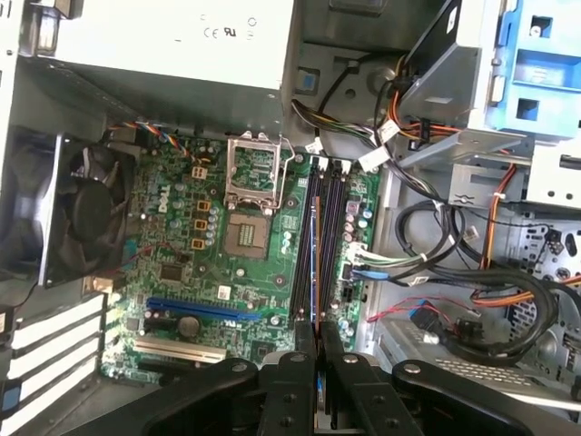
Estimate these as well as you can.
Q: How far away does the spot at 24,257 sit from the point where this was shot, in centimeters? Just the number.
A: 21.1
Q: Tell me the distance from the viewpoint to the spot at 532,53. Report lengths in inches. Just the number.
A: 7.3
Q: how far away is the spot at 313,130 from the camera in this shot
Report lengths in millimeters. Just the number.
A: 346
